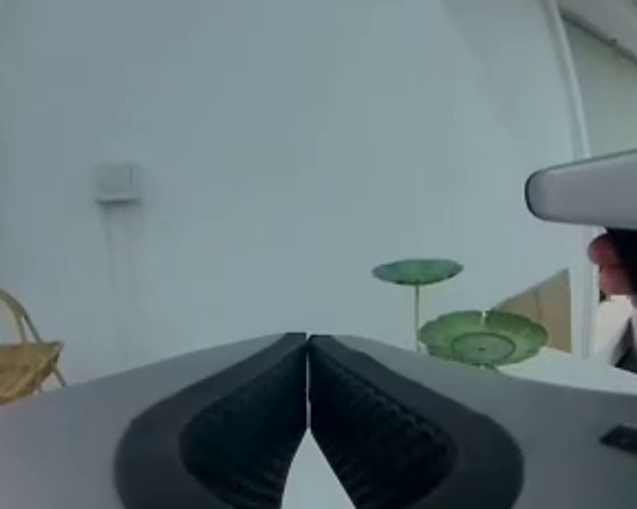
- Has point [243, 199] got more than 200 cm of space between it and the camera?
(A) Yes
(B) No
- (B) No
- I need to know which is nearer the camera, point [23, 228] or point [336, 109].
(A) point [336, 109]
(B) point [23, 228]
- (B) point [23, 228]
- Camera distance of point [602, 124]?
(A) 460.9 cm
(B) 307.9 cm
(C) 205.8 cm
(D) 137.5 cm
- (C) 205.8 cm
